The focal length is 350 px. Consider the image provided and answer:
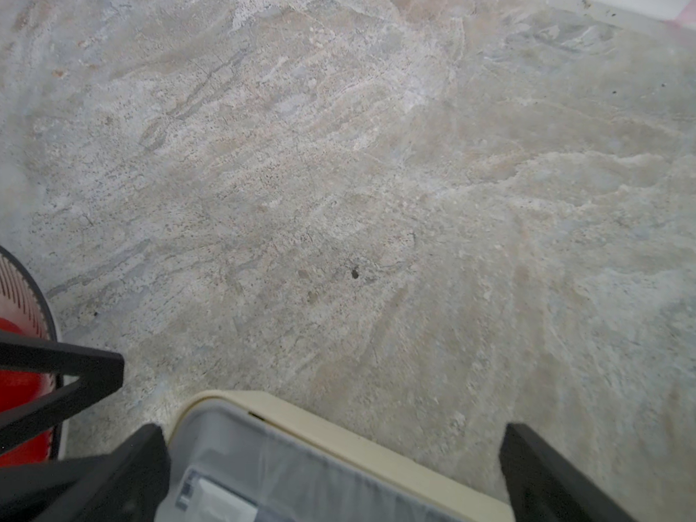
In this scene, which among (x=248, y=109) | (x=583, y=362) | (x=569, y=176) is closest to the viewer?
(x=583, y=362)

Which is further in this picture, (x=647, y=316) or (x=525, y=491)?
(x=647, y=316)

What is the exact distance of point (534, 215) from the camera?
199mm

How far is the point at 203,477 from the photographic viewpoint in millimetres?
113

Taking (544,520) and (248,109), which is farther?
(248,109)

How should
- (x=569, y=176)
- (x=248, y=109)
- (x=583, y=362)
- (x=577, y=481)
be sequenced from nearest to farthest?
(x=577, y=481) → (x=583, y=362) → (x=569, y=176) → (x=248, y=109)

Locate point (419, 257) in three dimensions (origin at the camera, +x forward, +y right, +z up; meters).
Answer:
(0.194, 0.038, 0.002)

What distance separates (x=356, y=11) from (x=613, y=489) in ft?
0.98

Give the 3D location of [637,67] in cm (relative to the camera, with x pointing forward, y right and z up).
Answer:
(22.5, 18.6, 11.7)

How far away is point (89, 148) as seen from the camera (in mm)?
224

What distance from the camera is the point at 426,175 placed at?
0.21 m

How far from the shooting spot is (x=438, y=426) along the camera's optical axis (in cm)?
17.1

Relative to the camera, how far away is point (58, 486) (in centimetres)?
8.3

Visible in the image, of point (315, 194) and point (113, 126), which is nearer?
point (315, 194)

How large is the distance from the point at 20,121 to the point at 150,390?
0.668 ft

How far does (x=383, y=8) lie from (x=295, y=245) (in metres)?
0.18

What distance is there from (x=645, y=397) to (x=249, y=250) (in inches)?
8.23

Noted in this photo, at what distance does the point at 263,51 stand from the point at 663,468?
0.31 m

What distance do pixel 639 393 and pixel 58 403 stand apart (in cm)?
25.0

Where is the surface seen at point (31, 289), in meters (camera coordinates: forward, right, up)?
(0.156, -0.143, -0.012)

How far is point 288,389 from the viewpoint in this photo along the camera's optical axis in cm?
17.8

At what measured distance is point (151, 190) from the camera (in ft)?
0.70

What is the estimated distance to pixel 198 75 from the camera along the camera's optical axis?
0.24 meters
